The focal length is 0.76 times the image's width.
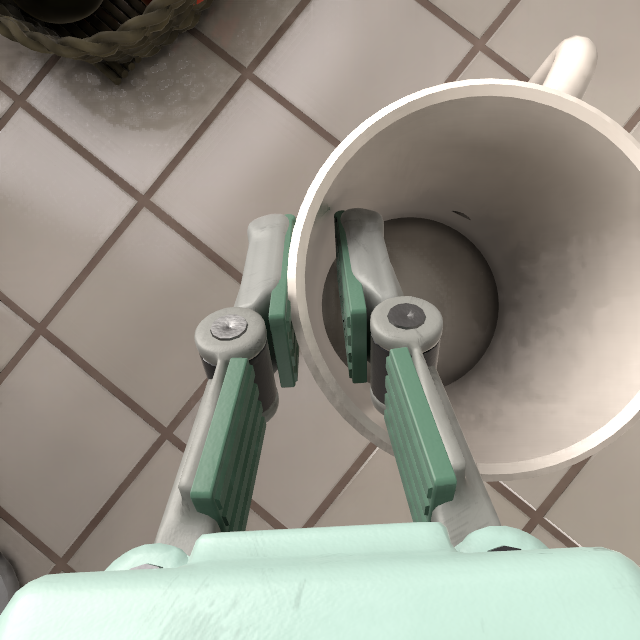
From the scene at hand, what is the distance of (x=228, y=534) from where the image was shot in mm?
63

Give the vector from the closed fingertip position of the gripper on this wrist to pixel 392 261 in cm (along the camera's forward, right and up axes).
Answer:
(8.9, 3.3, 1.5)

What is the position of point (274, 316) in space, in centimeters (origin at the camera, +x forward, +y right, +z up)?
(10.7, -1.0, 0.1)

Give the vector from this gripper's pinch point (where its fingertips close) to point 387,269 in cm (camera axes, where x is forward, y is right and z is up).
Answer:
(-1.9, 1.6, 0.0)

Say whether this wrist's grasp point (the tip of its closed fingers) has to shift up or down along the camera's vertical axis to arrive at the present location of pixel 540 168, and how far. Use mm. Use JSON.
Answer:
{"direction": "up", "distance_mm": 31}

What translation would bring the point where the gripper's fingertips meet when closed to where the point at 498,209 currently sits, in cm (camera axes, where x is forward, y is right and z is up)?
(4.4, 6.5, 2.8)

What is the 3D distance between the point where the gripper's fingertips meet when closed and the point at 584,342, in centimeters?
8.1

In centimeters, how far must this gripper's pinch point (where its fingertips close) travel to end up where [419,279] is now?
10.0

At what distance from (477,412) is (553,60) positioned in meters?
0.108

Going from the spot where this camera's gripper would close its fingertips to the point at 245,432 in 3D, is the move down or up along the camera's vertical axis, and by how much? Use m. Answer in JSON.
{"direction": "down", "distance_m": 0.033}

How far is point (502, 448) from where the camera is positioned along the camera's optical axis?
0.123m

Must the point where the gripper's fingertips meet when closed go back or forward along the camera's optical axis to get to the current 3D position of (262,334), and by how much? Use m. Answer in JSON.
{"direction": "back", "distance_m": 0.034}

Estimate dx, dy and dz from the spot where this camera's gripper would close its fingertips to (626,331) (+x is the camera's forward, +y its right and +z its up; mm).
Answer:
(-9, 79, -15)

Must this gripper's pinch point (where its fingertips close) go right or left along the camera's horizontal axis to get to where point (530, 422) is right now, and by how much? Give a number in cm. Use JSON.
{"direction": "right", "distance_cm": 5.8}

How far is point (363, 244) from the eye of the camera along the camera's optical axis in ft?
0.405

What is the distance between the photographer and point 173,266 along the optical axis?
1.097 ft

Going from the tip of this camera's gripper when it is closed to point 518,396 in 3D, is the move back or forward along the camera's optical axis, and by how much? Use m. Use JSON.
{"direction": "forward", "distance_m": 0.024}

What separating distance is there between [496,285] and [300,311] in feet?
0.461

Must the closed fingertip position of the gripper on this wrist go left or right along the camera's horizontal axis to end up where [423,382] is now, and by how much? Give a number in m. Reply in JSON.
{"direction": "right", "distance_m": 0.019}

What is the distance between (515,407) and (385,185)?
0.083 m
